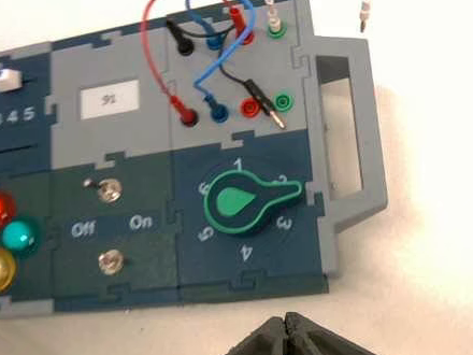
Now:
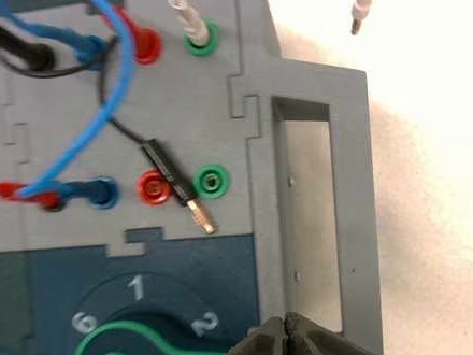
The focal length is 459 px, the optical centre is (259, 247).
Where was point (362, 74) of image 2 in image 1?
[366, 40]
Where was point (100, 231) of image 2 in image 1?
[217, 135]
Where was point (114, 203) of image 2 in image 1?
[226, 119]
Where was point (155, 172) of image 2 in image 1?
[250, 98]
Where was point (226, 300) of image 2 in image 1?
[292, 167]
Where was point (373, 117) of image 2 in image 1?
[381, 91]
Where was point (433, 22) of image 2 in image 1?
[416, 31]
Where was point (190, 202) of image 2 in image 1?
[271, 111]
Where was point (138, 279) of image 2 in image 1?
[239, 160]
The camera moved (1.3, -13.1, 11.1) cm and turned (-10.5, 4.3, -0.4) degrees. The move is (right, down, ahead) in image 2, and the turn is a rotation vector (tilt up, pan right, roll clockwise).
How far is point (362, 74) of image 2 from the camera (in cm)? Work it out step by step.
Match in image 1: (366, 40)
Lens distortion: small
With the camera's turn undone = (366, 40) rotated by (10.5, -4.3, 0.4) degrees = (342, -67)
Disparity in y = -67 − 74 = -141 px
Pixels from centre = -67 − 247 = -314 px
Depth = (focal length × move down − pixels from centre × move ahead) ÷ disparity = (459 × (-13.1) − (-314) × 11.1) ÷ (-141) = (-6012.9 − (-3485.4)) ÷ (-141) = -2527.5 ÷ (-141) = 17.9 cm
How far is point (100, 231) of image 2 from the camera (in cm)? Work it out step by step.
Match in image 1: (217, 135)
Lens distortion: small
With the camera's turn undone = (217, 135) rotated by (10.5, -4.3, 0.4) degrees = (179, 38)
Disparity in y = 38 − 231 = -193 px
Pixels from centre = 38 − 247 = -209 px
Depth = (focal length × move down − pixels from centre × move ahead) ÷ disparity = (459 × (-13.1) − (-209) × 11.1) ÷ (-193) = (-6012.9 − (-2319.9)) ÷ (-193) = -3693 ÷ (-193) = 19.1 cm
